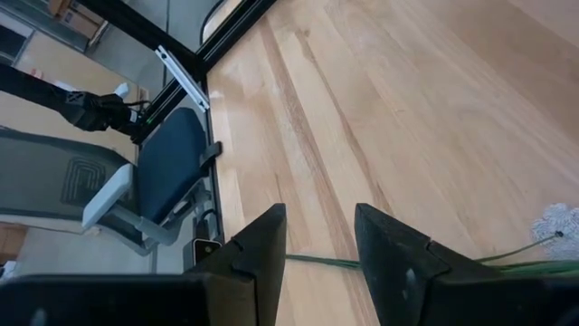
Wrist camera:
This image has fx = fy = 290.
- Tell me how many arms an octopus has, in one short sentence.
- An octopus has eight arms.
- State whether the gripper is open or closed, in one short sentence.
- The gripper is open.
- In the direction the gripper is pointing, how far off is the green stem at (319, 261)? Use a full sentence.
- Moving straight along its axis, the tool tip reaches the level of the green stem at (319, 261) after 5.9 inches.
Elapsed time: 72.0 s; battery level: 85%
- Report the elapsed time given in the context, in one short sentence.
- The elapsed time is 72.0 s.
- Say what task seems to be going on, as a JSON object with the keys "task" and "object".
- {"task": "reaching to pick up a stem from the table", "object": "green stem"}
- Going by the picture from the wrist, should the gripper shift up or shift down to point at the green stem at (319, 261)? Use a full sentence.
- To face the green stem at (319, 261) head-on, the arm should shift in its camera frame down.
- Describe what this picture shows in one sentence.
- A black two-fingered gripper is over a light wooden tabletop with green stems and a pale flower-like head on it, while an office chair stands beside the table.
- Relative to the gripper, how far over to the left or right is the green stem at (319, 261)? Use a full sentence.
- The horizontal offset in the image from the tool tip to the green stem at (319, 261) is 0.7 inches right.
